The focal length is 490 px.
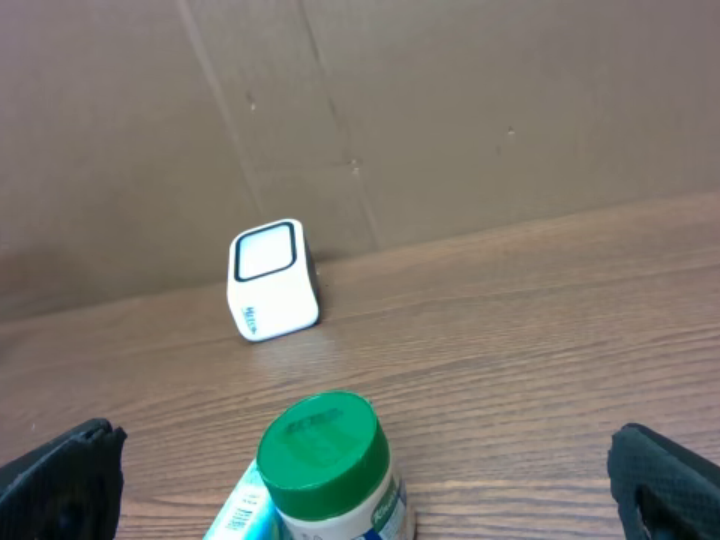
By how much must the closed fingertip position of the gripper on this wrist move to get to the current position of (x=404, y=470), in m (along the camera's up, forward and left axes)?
(-0.098, 0.226, -0.026)

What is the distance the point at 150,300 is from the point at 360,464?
61.7 centimetres

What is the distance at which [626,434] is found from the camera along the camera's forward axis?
0.290 ft

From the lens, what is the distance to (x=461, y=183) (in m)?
0.60

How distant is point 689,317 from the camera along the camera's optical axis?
0.36 metres

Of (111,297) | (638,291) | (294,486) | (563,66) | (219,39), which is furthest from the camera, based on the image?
(111,297)

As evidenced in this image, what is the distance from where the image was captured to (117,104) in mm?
641

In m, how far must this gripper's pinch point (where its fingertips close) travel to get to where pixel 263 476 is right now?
0.17

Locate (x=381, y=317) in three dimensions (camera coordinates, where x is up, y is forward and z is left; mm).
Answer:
(-49, 503, -23)

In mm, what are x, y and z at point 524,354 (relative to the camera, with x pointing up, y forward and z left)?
(-68, 386, -132)

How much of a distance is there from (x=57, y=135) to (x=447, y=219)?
548mm

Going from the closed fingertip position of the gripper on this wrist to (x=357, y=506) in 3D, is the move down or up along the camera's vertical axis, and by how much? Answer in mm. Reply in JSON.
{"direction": "down", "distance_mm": 78}

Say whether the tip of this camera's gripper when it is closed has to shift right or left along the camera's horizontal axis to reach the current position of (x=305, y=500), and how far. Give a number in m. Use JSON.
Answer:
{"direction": "left", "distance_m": 0.029}

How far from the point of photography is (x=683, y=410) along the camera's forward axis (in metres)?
0.29

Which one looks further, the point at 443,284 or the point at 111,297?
the point at 111,297

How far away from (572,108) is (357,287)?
0.32 m

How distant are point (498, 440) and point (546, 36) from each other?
0.42m

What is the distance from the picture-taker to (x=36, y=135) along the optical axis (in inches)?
27.17

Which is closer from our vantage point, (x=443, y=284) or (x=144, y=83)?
(x=443, y=284)

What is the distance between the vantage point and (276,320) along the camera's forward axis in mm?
521

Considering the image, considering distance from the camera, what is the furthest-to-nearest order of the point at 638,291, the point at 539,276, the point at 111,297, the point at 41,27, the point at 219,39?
1. the point at 111,297
2. the point at 41,27
3. the point at 219,39
4. the point at 539,276
5. the point at 638,291

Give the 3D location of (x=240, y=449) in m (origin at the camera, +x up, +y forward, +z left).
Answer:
(-0.142, 0.389, 0.094)

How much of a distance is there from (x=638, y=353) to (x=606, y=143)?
0.29 metres

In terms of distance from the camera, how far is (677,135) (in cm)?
52.2

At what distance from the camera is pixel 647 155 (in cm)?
53.7

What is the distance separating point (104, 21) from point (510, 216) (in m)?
0.55

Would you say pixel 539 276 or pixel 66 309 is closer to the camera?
pixel 539 276
